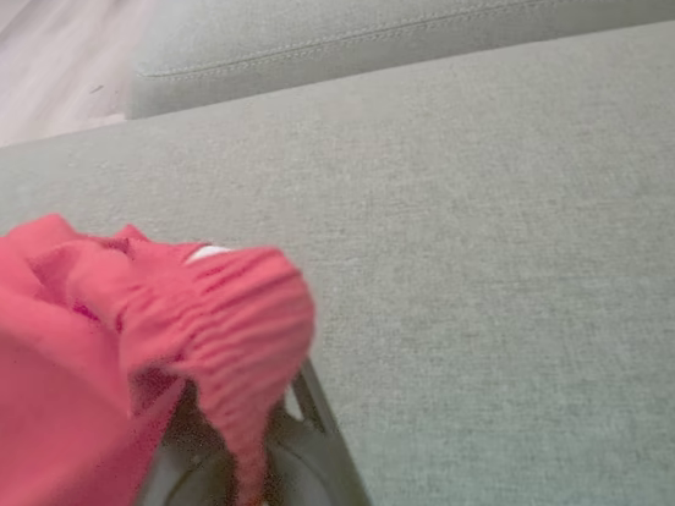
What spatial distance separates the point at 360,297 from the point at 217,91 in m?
0.373

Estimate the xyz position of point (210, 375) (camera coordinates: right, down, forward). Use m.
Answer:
(-0.017, 0.016, 0.078)

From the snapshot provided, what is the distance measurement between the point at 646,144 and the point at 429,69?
0.148m

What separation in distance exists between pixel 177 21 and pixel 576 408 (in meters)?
0.539

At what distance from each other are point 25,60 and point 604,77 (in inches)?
68.25

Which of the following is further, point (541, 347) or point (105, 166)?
point (105, 166)

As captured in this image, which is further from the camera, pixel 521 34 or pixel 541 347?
pixel 521 34

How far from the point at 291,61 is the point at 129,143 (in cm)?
20.9

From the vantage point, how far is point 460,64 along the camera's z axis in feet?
1.254

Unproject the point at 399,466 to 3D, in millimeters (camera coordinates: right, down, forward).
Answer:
(18, 64, 180)

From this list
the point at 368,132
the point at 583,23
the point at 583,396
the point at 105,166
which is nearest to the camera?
the point at 583,396

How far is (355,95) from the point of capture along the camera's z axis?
0.367m

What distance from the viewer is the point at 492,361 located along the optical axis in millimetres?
202

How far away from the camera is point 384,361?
0.680 feet

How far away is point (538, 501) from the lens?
16.9 centimetres

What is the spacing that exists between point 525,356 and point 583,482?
0.142ft

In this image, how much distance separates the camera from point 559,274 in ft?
0.738

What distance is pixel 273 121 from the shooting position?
0.357 meters

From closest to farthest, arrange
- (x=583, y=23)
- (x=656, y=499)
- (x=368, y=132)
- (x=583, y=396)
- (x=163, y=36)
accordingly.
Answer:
1. (x=656, y=499)
2. (x=583, y=396)
3. (x=368, y=132)
4. (x=583, y=23)
5. (x=163, y=36)

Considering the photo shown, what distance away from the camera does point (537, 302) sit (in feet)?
0.712

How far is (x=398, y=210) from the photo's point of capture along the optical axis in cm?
26.4

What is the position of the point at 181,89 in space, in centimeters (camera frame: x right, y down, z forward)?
(-14.4, -15.0, 55.1)
